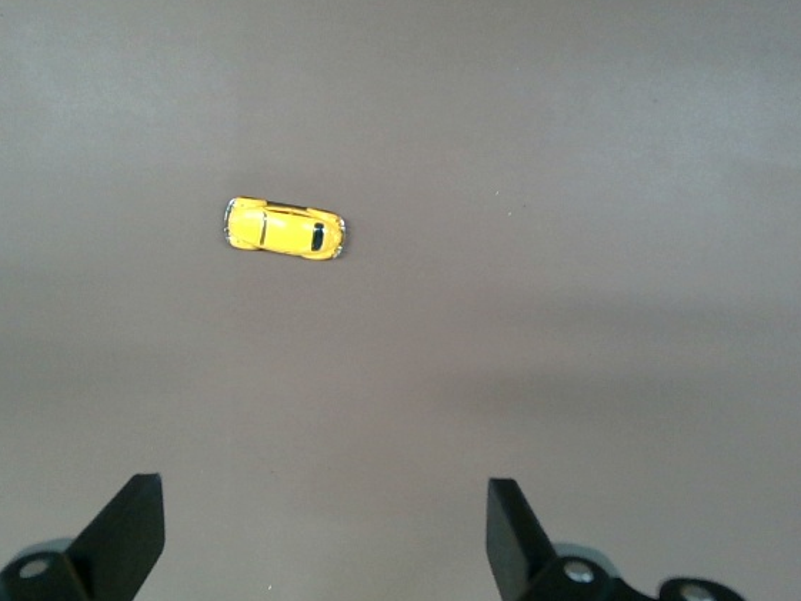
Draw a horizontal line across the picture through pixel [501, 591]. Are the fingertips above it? yes
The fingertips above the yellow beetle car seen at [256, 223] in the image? no
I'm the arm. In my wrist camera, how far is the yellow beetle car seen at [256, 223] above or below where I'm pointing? up: 8.0 cm
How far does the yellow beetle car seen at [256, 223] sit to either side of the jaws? left: 8.6 cm
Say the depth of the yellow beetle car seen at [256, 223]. 50.1 cm
